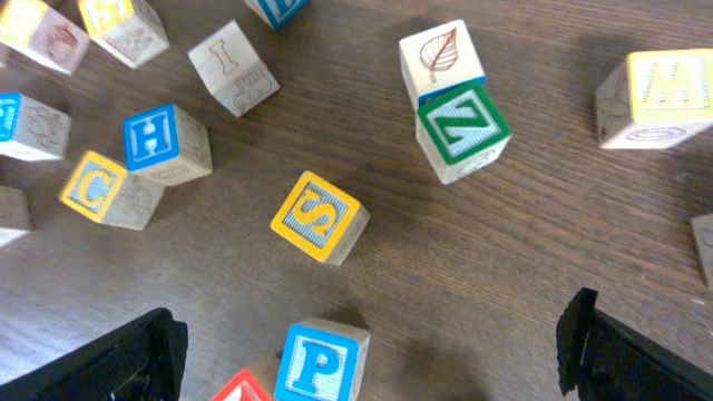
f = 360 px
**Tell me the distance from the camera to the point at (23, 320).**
0.210 m.

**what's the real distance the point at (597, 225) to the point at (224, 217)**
0.187 m.

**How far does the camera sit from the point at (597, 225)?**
0.164 m.

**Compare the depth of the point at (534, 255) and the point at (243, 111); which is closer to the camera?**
The point at (534, 255).

